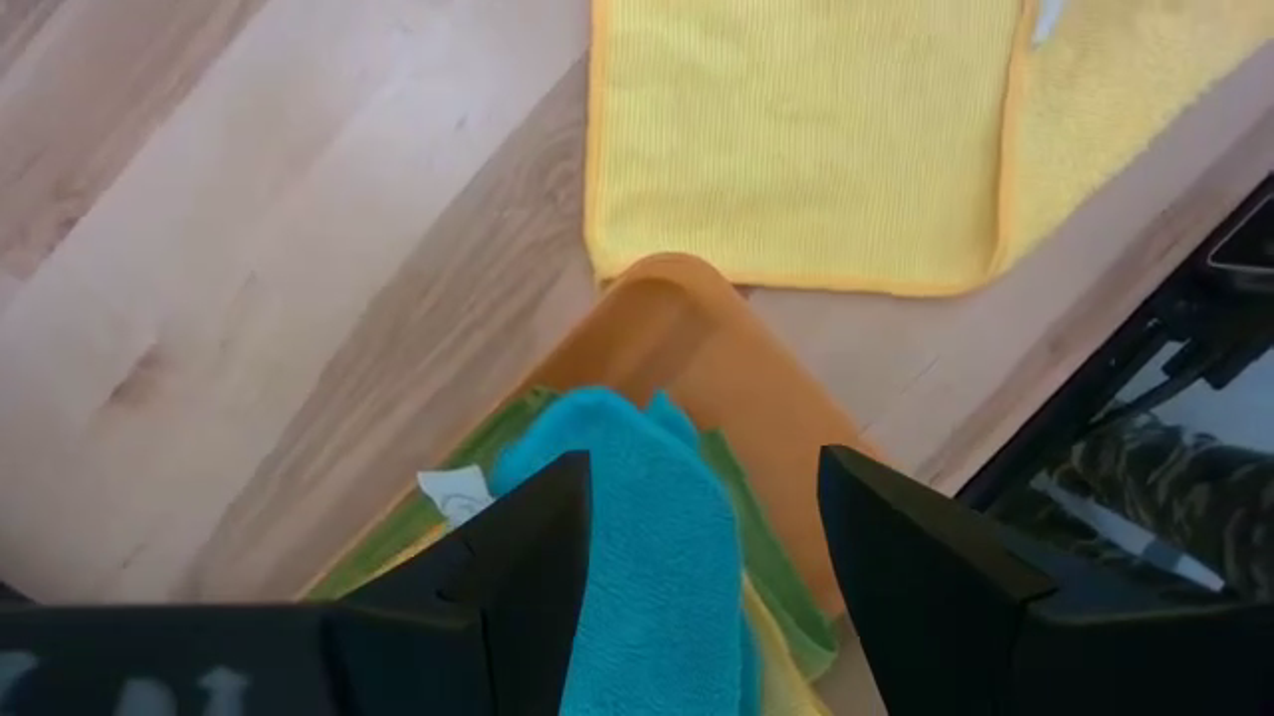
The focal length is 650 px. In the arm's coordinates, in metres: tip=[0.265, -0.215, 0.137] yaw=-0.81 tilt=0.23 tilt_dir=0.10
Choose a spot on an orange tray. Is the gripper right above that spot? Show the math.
Orange tray: at (685, 327)
Where the gripper would land: (619, 353)
Error right in the image ~ 0.025 m
Error up in the image ~ 0.011 m
Image right, in the arm's axes = (cos(yaw), sin(yaw)) = (cos(-0.81), sin(-0.81)) = (0.689, -0.724)
Image up, in the arm's axes = (-sin(yaw), cos(yaw)) = (0.724, 0.689)
Move = error right * image right + error up * image up = 0.025 * (0.689, -0.724) + 0.011 * (0.724, 0.689) = (0.025, -0.011) m
Goal = tip + move = (0.265, -0.215) + (0.025, -0.011) = (0.290, -0.226) m
Distance to move = sqrt(0.025**2 + (-0.011)**2) = 0.027 m
Lined up (within 0.02 m)? 0.027 >= 0.02, so no
